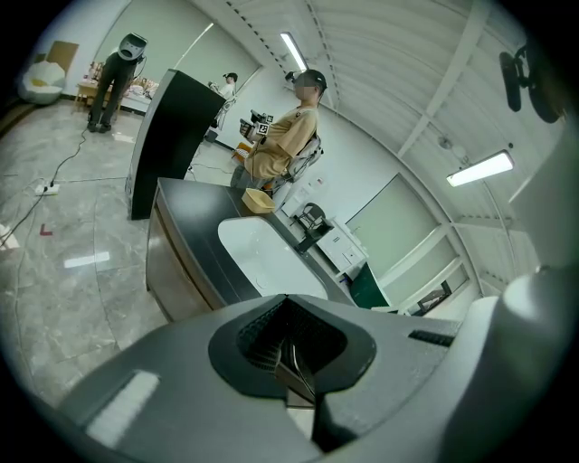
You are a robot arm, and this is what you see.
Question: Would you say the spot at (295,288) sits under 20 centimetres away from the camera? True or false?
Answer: False.

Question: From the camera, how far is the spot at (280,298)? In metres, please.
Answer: 0.097 metres.

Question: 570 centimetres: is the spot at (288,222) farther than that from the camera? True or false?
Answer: False.

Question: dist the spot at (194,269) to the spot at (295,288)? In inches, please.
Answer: 16.0 inches.

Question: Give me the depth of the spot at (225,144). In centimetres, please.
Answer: 366.5 centimetres.

